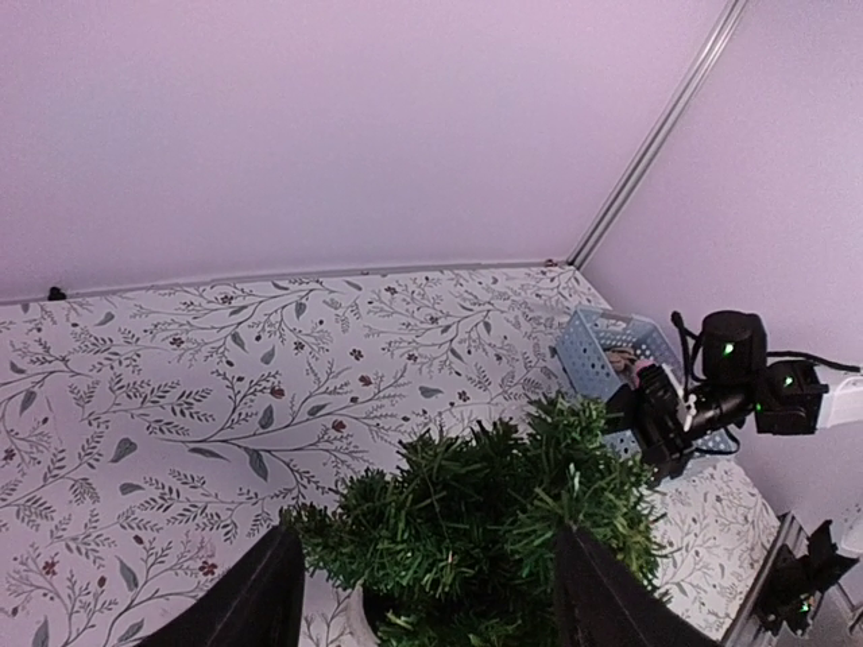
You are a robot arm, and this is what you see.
(1) Measure how far the foliage at x=448, y=535 is from the gripper's fingertips.
1) 0.23 metres
2) 0.07 metres
3) 0.13 metres
Solution: 3) 0.13 metres
